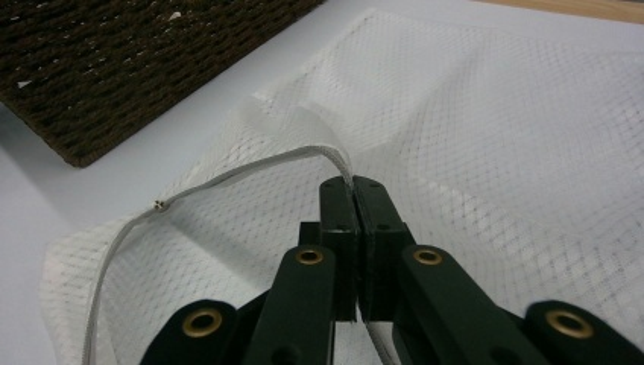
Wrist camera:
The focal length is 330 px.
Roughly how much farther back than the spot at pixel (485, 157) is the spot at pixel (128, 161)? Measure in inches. 2.0 inches, approximately.
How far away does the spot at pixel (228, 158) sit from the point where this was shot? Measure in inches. Roughly 9.6 inches from the viewpoint.
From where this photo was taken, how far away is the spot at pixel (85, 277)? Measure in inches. The camera is 7.5 inches from the spot at pixel (85, 277).
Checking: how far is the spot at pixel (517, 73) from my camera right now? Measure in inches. The spot at pixel (517, 73) sits about 10.2 inches away.
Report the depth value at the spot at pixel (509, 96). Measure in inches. 9.6 inches from the camera.
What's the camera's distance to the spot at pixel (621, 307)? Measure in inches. Depth: 5.6 inches.
